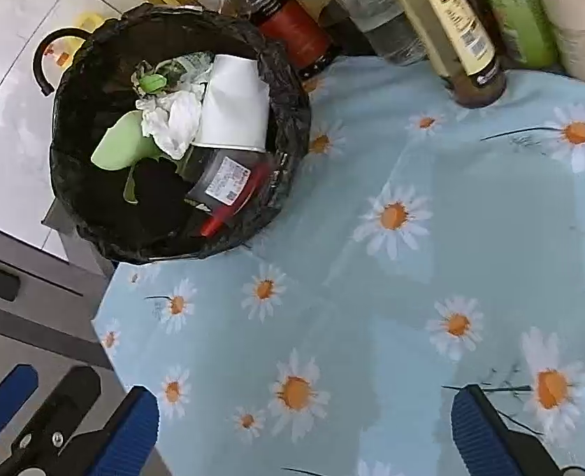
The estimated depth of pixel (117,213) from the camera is 0.425 meters.
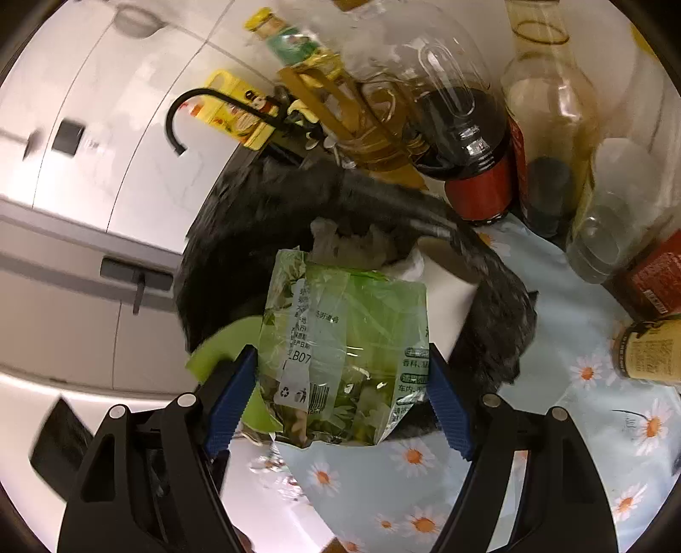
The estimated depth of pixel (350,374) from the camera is 0.099 meters.
